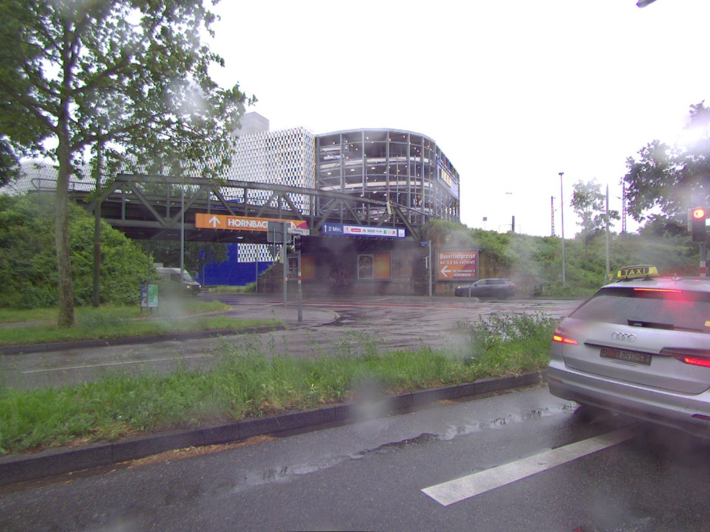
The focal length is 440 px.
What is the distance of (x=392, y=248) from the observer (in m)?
43.5

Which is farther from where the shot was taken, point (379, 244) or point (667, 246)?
point (667, 246)

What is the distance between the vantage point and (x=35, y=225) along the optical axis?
23.1 meters

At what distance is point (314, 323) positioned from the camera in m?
14.7

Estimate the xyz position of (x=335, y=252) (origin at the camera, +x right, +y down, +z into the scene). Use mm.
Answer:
(-2055, -1421, 45824)

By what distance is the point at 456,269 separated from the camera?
40954 mm

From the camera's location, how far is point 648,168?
56912mm

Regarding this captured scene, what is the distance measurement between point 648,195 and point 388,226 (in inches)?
1468

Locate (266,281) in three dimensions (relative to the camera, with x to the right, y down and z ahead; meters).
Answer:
(-10.01, 1.71, 48.97)

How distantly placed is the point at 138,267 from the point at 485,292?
24.8 metres

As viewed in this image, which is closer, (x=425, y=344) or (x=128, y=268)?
(x=425, y=344)

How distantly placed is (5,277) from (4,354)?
44.8 feet

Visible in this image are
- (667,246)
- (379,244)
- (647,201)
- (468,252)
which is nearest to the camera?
(468,252)

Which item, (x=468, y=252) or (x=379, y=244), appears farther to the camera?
(x=379, y=244)

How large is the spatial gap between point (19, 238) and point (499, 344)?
24.3 meters

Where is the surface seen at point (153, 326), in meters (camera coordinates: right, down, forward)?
(-5.41, 1.54, 11.44)

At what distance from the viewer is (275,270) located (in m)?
48.6

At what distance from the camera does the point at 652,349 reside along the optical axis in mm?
3776

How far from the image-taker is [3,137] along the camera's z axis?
48.2 feet

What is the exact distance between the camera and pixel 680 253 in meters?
62.8

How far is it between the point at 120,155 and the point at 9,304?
8.50 m

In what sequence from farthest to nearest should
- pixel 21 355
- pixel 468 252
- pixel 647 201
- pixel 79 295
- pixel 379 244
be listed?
1. pixel 647 201
2. pixel 379 244
3. pixel 468 252
4. pixel 79 295
5. pixel 21 355

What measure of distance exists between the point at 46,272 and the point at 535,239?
149 feet
